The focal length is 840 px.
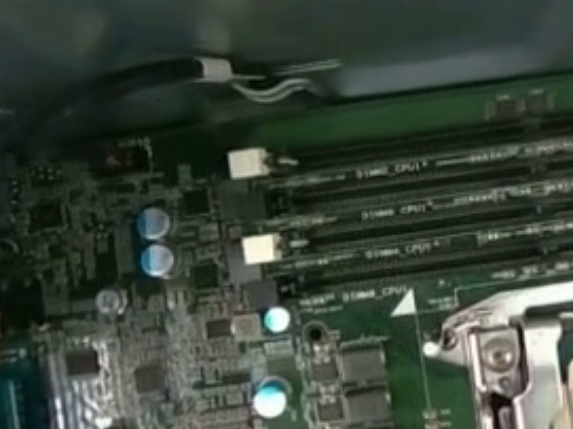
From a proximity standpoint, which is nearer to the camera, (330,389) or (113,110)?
(113,110)

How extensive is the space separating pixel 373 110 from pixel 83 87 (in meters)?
0.08

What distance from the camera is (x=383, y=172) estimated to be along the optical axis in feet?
0.69

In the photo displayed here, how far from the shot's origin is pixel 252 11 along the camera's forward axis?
139mm

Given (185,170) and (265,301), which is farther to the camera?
(185,170)

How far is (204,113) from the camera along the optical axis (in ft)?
0.69

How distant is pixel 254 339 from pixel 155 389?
2.8cm

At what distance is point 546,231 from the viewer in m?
0.21

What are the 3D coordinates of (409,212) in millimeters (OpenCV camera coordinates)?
(31, -1, 209)

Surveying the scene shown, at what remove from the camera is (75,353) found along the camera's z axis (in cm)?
21.9

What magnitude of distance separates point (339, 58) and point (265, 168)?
0.03 m

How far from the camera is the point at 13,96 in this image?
6.55 inches

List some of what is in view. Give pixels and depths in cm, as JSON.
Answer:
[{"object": "silvery cpu cover", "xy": [519, 402], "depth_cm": 20.1}]

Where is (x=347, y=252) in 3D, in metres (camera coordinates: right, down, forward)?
(0.016, 0.009, 0.211)

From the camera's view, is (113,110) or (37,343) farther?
(37,343)

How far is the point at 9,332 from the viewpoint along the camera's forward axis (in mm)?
220

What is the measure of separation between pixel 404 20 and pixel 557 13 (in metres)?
0.03

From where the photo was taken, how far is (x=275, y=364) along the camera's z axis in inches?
8.43
